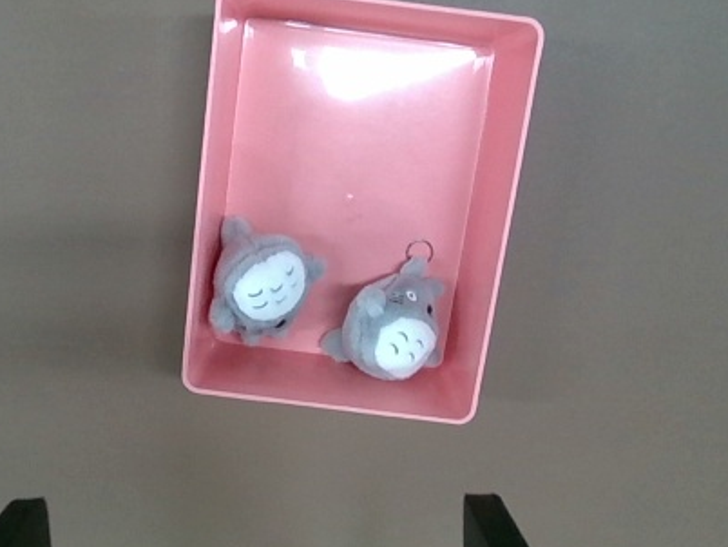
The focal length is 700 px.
- How far past the fingertips, in the pointing direction, is the grey plush toy near column 265, row 276, in cm? Leave out the unit.
= 42.5
